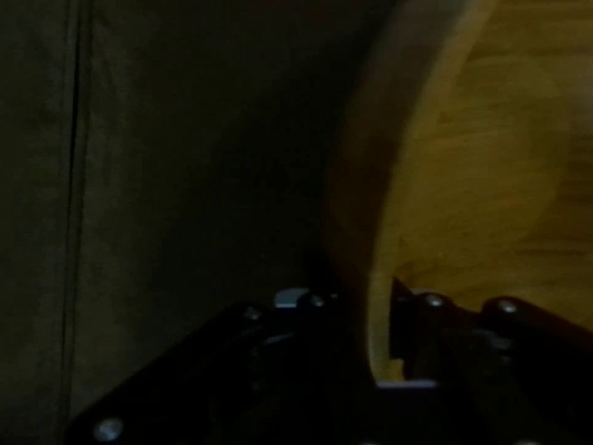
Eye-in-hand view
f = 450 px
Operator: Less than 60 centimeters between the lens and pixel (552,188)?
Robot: yes
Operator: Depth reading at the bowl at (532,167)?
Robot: ~28.4 centimeters
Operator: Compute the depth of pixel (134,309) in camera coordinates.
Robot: ~23.4 centimeters
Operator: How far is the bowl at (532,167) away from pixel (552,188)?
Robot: ~2.2 centimeters
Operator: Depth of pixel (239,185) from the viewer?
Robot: ~23.6 centimeters
